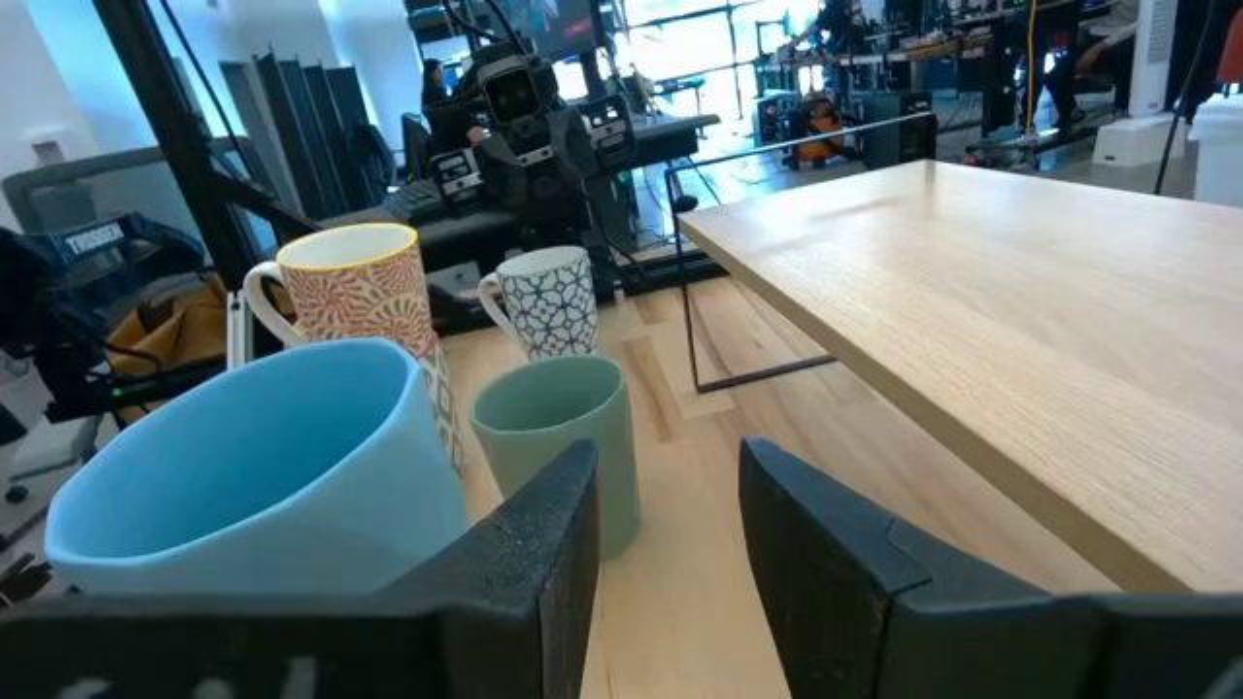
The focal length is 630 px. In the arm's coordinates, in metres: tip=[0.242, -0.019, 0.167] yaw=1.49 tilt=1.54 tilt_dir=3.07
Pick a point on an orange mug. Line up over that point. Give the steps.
Orange mug: at (346, 270)
Going straight down, the gripper lands at: (701, 620)
Error right in the image ≈ -0.171 m
Error up in the image ≈ 0.262 m
Image right, in the arm's axes = (cos(yaw), sin(yaw)) = (cos(1.49), sin(1.49)) = (0.081, 0.997)
Image up, in the arm's axes = (-sin(yaw), cos(yaw)) = (-0.997, 0.081)
Move = error right × image right + error up × image up = -0.171 × (0.081, 0.997) + 0.262 × (-0.997, 0.081) = (-0.275, -0.149) m
New position = tip + move = (0.242, -0.019) + (-0.275, -0.149) = (-0.033, -0.168) m
Length of the move = √((-0.275)² + (-0.149)²) = 0.313 m
Already lined up (within 0.02 m)? 0.313 ≥ 0.02, so no
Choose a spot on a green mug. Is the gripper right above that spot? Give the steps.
Green mug: at (554, 404)
Going straight down, the gripper lands at: (701, 620)
Error right in the image ≈ -0.069 m
Error up in the image ≈ 0.261 m
Image right, in the arm's axes = (cos(yaw), sin(yaw)) = (cos(1.49), sin(1.49)) = (0.081, 0.997)
Image up, in the arm's axes = (-sin(yaw), cos(yaw)) = (-0.997, 0.081)
Move = error right × image right + error up × image up = -0.069 × (0.081, 0.997) + 0.261 × (-0.997, 0.081) = (-0.266, -0.048) m
New position = tip + move = (0.242, -0.019) + (-0.266, -0.048) = (-0.024, -0.067) m
Length of the move = √((-0.266)² + (-0.048)²) = 0.270 m
Lined up (within 0.02 m)? 0.270 ≥ 0.02, so no
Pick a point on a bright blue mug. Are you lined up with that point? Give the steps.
Bright blue mug: at (253, 494)
Going straight down, the gripper lands at: (701, 620)
Error right in the image ≈ -0.128 m
Error up in the image ≈ 0.064 m
Image right, in the arm's axes = (cos(yaw), sin(yaw)) = (cos(1.49), sin(1.49)) = (0.081, 0.997)
Image up, in the arm's axes = (-sin(yaw), cos(yaw)) = (-0.997, 0.081)
Move = error right × image right + error up × image up = -0.128 × (0.081, 0.997) + 0.064 × (-0.997, 0.081) = (-0.074, -0.122) m
New position = tip + move = (0.242, -0.019) + (-0.074, -0.122) = (0.168, -0.141) m
Length of the move = √((-0.074)² + (-0.122)²) = 0.143 m
Lined up (within 0.02 m)? 0.143 ≥ 0.02, so no
